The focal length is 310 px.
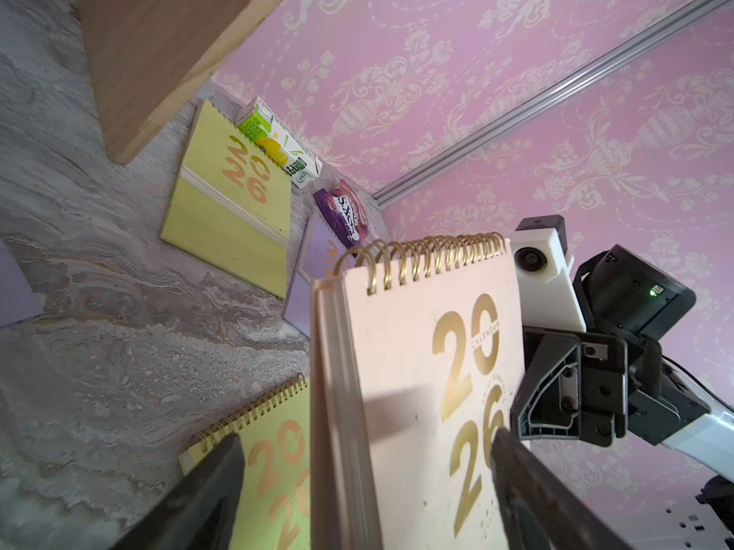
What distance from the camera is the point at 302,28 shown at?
44.4cm

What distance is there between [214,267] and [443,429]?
0.928 ft

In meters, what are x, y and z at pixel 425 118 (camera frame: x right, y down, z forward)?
(0.138, -0.346, 0.718)

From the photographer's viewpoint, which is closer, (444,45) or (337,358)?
(337,358)

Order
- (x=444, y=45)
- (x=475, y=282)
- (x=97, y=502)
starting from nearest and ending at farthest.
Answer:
(x=475, y=282)
(x=97, y=502)
(x=444, y=45)

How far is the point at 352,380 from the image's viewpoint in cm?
7.8

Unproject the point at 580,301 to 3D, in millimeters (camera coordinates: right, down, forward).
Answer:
(188, 22, 270)

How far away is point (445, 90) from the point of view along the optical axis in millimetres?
658

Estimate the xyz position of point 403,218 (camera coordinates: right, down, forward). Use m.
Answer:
(0.112, -0.163, 0.948)

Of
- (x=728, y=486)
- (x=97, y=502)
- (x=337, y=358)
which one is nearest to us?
(x=337, y=358)

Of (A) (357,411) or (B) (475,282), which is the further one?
(B) (475,282)

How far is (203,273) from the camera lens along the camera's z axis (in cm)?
30.4

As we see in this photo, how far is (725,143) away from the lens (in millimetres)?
633

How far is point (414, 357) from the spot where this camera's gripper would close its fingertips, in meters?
0.029

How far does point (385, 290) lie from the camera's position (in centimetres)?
9.0

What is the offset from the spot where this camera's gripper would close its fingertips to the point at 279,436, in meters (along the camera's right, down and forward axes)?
(-0.082, 0.090, 0.191)

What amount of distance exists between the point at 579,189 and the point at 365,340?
0.869 meters

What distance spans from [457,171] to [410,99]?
30.1 centimetres

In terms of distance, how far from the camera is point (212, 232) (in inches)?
12.81

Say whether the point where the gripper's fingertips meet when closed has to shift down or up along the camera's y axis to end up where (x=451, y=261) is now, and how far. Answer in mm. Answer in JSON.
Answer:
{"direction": "up", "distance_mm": 54}

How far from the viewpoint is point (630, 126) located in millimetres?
709

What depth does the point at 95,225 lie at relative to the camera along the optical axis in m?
0.238

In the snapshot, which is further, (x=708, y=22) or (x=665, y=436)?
(x=708, y=22)

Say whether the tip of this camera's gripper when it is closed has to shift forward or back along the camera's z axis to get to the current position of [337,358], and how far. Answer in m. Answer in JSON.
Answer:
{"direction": "back", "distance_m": 0.019}

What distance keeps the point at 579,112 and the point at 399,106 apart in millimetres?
472

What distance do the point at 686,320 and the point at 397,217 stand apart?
704mm

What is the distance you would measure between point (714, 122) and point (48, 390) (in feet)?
3.596
